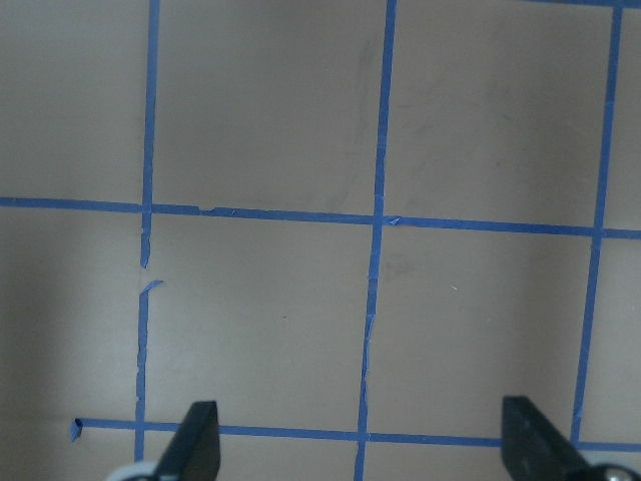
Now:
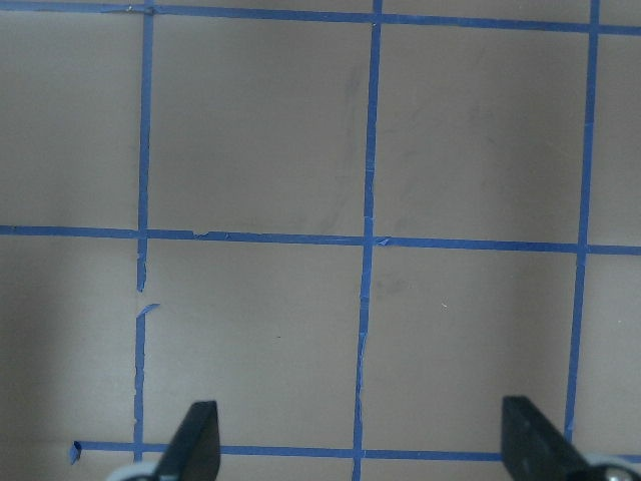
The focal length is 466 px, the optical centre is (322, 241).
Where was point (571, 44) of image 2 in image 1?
[594, 18]
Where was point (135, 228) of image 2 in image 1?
[140, 203]
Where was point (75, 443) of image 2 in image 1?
[76, 420]
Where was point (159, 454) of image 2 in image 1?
[161, 432]
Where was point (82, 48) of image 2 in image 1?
[86, 15]
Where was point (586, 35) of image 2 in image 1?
[610, 9]
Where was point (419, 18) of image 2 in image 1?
out of view
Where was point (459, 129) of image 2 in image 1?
[474, 106]
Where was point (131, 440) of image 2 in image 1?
[133, 418]
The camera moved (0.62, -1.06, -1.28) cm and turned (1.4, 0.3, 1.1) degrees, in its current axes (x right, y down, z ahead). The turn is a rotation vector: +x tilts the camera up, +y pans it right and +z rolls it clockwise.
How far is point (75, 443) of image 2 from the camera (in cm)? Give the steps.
In image 1: (76, 420)
Lens distortion: small
With the camera's turn undone = (76, 420) rotated by (-1.4, -0.3, -1.1) degrees = (74, 439)
Disparity in y = 439 − 443 = -4 px, too small to triangulate
Depth by eye ≈ 51.2 cm
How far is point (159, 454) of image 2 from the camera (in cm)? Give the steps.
In image 1: (161, 432)
Lens distortion: small
With the camera's turn undone = (161, 432) rotated by (-1.4, -0.3, -1.1) degrees = (160, 449)
Disparity in y = 449 − 454 = -5 px, too small to triangulate
Depth by eye ≈ 51.5 cm
